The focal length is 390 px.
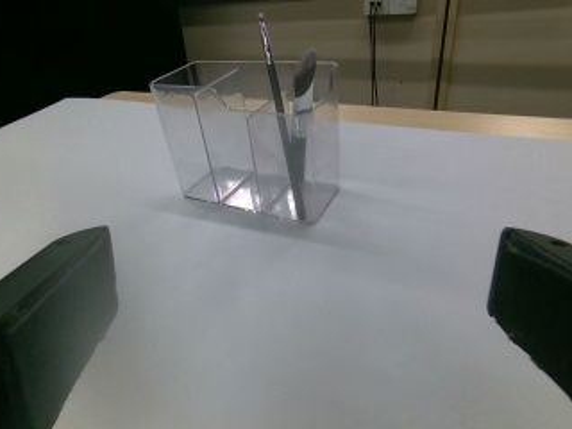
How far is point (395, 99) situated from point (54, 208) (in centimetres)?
138.9

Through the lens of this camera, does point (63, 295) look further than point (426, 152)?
No

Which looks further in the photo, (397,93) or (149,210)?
(397,93)

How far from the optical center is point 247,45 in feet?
5.225

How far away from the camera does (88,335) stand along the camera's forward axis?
0.076 m

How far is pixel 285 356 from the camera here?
0.654 feet

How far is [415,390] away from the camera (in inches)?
7.06

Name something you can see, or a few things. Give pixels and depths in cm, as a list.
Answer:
- thin dark stick [276,99]: 28.2 cm
- organiser [249,138]: 26.3 cm
- make-up brush [299,99]: 22.7 cm

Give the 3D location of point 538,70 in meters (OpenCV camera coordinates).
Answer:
(0.808, -0.461, 1.278)

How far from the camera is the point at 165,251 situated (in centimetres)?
27.8

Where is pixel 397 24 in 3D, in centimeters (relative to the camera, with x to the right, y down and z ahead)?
(38.1, -65.2, 134.5)

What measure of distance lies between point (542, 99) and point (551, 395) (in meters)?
1.436

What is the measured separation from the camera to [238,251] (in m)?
0.271

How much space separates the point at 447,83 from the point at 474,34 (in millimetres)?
170

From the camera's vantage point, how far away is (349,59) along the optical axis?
57.88 inches

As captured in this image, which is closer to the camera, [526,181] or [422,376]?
[422,376]

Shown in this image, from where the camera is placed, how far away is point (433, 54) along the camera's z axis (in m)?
1.364

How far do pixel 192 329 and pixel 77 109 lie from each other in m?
0.492
